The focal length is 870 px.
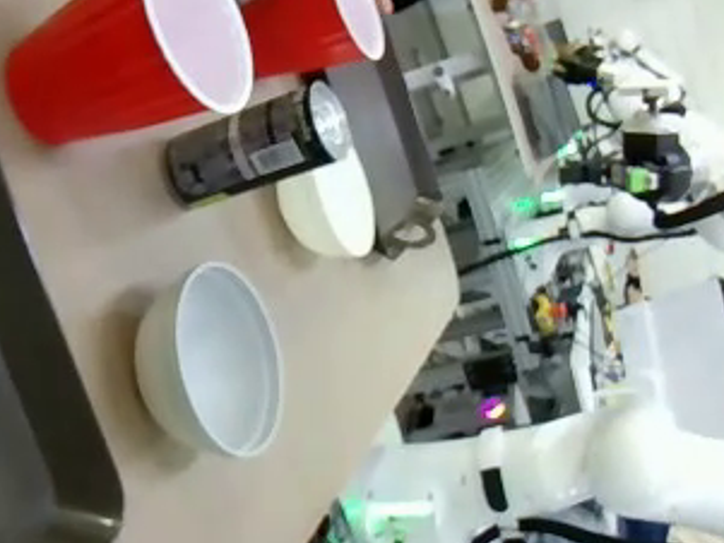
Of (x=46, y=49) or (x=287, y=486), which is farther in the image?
(x=287, y=486)

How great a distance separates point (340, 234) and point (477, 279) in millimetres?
2070

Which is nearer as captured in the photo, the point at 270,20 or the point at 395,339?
the point at 270,20

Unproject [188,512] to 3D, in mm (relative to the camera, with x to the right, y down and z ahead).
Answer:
(-99, 141, 489)

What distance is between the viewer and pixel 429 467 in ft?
3.493

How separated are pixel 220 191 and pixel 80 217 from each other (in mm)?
106

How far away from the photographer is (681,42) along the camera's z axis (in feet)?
14.818

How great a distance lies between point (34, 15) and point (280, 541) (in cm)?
37.7

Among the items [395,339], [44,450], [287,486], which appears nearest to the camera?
[44,450]

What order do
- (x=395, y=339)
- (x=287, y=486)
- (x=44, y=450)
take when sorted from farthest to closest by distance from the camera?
(x=395, y=339) > (x=287, y=486) > (x=44, y=450)

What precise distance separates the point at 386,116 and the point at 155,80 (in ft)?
1.879

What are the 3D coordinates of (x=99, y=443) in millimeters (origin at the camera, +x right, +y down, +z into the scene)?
(-120, 80, 385)

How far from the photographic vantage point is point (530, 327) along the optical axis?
2.810 meters

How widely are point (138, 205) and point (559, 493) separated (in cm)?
68.4

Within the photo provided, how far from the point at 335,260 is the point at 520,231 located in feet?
6.475

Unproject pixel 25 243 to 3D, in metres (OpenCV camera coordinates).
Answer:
(-0.147, -0.013, 0.362)

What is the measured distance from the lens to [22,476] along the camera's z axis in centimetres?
37.5

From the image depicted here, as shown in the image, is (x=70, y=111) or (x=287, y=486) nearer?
(x=70, y=111)

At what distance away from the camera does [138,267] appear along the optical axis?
505 millimetres

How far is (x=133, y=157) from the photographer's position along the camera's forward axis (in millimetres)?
524

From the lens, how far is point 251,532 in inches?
21.39

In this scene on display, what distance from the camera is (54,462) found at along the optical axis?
0.387 meters

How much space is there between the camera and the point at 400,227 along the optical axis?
915 millimetres
